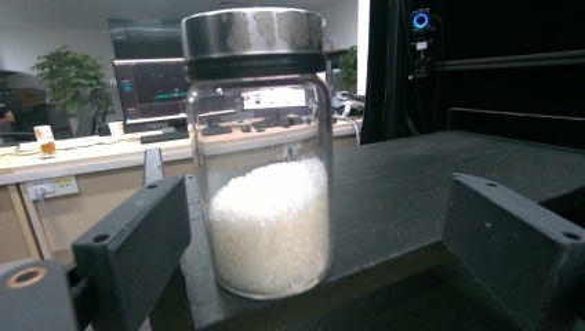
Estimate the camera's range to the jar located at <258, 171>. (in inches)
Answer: 4.7
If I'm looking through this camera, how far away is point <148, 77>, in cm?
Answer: 160.5
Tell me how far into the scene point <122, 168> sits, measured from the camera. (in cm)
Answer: 129.3
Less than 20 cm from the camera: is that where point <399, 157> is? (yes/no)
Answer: No.
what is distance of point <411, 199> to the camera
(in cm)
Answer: 22.2
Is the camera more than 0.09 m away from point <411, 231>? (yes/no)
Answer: Yes.
